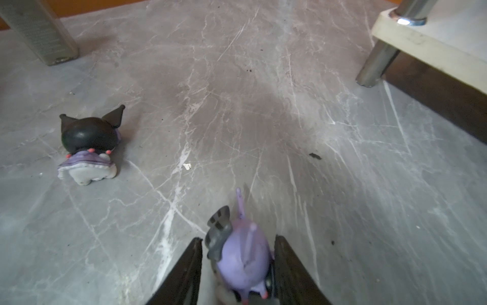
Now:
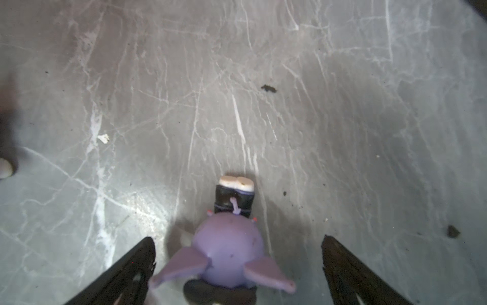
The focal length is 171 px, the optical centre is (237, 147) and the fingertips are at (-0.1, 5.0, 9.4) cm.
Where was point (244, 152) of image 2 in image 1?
[295, 198]
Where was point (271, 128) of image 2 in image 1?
[317, 184]
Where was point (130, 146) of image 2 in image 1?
[205, 175]
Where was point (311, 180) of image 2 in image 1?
[356, 235]
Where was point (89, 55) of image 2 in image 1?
[191, 115]
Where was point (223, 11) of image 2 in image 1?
[283, 106]
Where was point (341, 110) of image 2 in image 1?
[375, 182]
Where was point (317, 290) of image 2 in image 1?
out of view
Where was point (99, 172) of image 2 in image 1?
[177, 189]
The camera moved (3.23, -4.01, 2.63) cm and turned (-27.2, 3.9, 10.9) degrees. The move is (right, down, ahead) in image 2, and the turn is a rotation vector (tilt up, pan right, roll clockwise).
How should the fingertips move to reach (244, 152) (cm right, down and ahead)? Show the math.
Match in image 1: (295, 198)
Lens distortion: small, but non-square pixels can throw off triangulation
Depth ~ 11.4 cm
Right of the camera = (x - centre x) * depth / focal length = (244 - 237) * 11.4 / 171 = 0.5 cm
Down from the camera = (y - centre y) * depth / focal length = (152 - 147) * 11.4 / 171 = 0.3 cm
Offset = (right, down, depth) - fingertips = (0.5, 0.3, 11.4) - (-0.1, 5.0, 9.4) = (0.6, -4.7, 2.0) cm
Would closing now pinch that exact spot? no
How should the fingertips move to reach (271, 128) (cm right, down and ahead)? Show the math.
Match in image 1: (317, 184)
Lens distortion: small, but non-square pixels can throw off triangulation
Depth ~ 11.5 cm
Right of the camera = (x - centre x) * depth / focal length = (271 - 237) * 11.5 / 171 = 2.3 cm
Down from the camera = (y - centre y) * depth / focal length = (128 - 147) * 11.5 / 171 = -1.3 cm
Offset = (right, down, depth) - fingertips = (2.3, -1.3, 11.5) - (-0.1, 5.0, 9.4) = (2.4, -6.3, 2.1) cm
Would closing now pinch that exact spot? no
